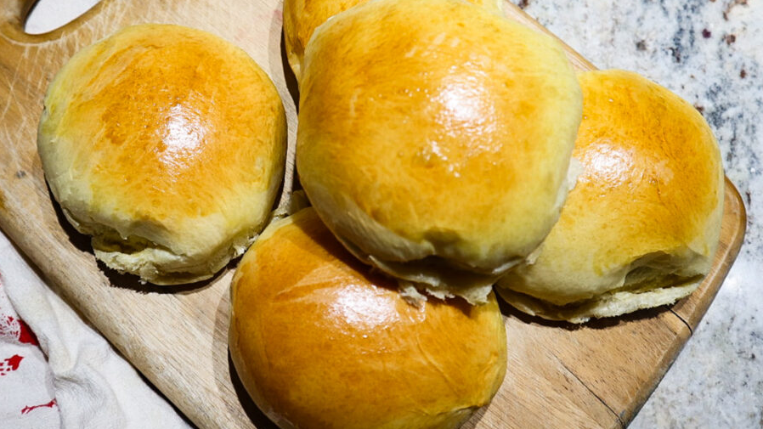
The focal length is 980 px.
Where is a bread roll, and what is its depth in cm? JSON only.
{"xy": [435, 137], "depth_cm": 29.4}
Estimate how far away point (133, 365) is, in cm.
36.8
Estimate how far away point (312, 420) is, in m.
0.319
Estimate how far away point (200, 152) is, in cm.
33.6
